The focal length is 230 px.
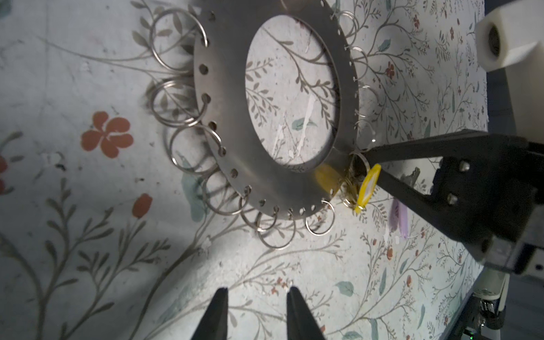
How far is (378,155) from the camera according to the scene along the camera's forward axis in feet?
0.59

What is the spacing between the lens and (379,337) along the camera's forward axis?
224mm

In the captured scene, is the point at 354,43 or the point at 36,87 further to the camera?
the point at 354,43

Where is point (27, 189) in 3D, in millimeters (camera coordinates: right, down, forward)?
(-81, 6, 72)

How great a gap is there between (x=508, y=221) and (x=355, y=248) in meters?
0.09

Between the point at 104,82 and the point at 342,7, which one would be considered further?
the point at 342,7

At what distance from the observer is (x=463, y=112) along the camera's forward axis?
15.34 inches

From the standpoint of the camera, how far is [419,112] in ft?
0.91

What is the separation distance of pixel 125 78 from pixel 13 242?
0.07 m

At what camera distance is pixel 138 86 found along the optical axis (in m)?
0.09

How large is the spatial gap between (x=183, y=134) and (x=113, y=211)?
1.62 inches

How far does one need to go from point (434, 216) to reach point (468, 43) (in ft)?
1.29

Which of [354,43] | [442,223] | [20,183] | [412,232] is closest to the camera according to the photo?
[20,183]

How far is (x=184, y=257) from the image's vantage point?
0.11 metres

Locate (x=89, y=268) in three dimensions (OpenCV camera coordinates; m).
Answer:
(-0.068, 0.034, 0.083)

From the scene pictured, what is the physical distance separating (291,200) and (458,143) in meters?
0.11

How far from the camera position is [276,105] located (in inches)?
5.55

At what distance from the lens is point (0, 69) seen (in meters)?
0.07

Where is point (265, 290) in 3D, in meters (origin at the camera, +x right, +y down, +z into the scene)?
(-0.004, 0.066, 0.136)

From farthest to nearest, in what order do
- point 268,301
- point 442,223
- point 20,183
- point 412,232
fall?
1. point 412,232
2. point 442,223
3. point 268,301
4. point 20,183

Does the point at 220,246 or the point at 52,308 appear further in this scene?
the point at 220,246

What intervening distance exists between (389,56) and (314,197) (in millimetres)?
167

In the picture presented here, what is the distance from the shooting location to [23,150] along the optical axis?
7.1 centimetres
